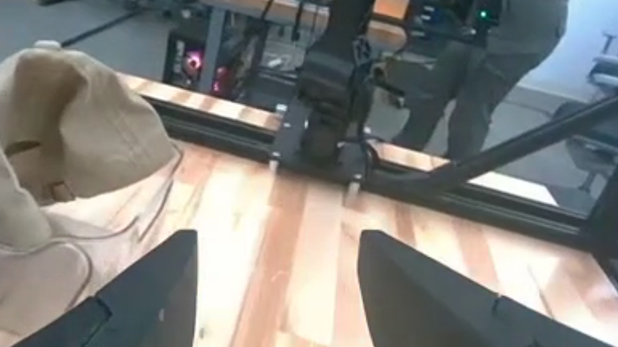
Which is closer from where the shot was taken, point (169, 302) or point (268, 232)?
point (169, 302)

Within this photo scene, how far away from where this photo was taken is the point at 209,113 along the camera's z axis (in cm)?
74.6

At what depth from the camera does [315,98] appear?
0.666 metres

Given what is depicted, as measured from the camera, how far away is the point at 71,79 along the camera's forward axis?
1.036 feet

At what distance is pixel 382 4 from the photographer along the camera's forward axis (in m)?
2.142

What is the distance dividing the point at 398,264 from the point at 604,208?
2.248 ft

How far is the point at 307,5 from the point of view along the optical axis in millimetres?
1821

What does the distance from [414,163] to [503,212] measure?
0.505 ft

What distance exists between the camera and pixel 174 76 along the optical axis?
2.567 metres

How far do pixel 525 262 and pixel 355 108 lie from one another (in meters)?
0.266

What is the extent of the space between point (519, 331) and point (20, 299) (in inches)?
15.79

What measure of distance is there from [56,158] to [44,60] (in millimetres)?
71

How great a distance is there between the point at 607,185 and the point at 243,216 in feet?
1.450

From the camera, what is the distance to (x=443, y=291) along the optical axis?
3.17 inches

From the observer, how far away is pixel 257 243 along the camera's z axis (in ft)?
1.737

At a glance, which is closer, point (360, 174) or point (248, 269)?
point (248, 269)

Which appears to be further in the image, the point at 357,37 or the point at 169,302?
the point at 357,37

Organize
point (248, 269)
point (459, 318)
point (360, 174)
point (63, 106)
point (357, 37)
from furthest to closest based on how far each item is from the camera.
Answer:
point (360, 174) → point (357, 37) → point (248, 269) → point (63, 106) → point (459, 318)

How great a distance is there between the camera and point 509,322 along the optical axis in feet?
0.234

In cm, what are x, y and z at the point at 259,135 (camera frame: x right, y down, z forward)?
(-7.2, -5.3, 72.9)

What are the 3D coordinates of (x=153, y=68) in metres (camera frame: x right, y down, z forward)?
(-1.015, -0.685, 3.272)

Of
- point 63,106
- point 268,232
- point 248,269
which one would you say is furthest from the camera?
point 268,232

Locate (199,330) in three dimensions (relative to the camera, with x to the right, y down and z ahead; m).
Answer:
(-0.087, 0.124, 0.405)
